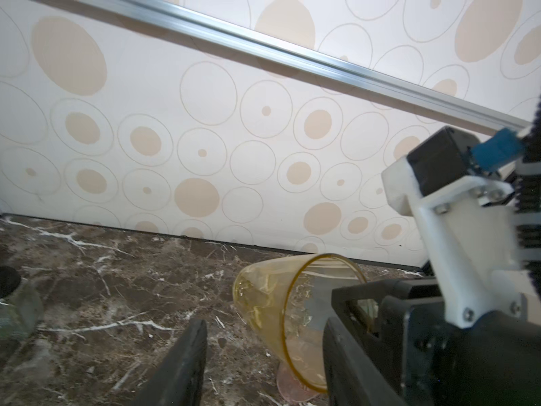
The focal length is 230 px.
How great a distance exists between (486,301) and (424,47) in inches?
18.50

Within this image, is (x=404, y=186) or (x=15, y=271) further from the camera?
(x=15, y=271)

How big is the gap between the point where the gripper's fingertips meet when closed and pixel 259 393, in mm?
358

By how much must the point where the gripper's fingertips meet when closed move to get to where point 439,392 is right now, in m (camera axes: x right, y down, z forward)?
(0.080, 0.028, 0.010)

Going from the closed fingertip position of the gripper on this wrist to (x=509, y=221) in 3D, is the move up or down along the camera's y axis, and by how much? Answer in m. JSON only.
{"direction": "up", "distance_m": 0.043}

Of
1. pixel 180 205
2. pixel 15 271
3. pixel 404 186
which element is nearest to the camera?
pixel 404 186

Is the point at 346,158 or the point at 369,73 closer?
the point at 369,73

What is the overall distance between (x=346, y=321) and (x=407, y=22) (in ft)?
1.527

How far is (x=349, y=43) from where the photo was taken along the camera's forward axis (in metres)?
0.402

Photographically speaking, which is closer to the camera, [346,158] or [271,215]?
[346,158]

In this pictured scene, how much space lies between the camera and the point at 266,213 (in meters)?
0.598

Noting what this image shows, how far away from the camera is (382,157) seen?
54.4cm

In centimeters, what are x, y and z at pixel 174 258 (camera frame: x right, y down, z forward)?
(-21.9, 11.8, 50.9)

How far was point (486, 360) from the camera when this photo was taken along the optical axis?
0.308ft

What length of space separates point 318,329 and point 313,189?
412 mm

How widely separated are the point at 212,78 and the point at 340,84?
24.2cm

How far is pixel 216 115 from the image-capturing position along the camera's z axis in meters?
0.446

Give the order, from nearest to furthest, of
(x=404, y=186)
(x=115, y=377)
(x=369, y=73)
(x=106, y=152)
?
1. (x=404, y=186)
2. (x=115, y=377)
3. (x=369, y=73)
4. (x=106, y=152)

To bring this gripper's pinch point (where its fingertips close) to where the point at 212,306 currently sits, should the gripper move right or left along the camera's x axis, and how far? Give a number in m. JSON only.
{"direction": "left", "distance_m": 0.113}

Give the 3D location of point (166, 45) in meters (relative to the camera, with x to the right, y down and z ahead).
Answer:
(-0.173, -0.244, 0.372)

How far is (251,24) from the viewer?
0.370m

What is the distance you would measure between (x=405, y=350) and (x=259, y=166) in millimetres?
450

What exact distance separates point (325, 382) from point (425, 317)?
7.7cm

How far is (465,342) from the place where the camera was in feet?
0.334

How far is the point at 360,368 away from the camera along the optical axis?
6.8cm

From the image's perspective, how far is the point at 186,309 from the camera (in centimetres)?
43.1

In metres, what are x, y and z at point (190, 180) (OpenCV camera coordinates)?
(-0.185, -0.047, 0.518)
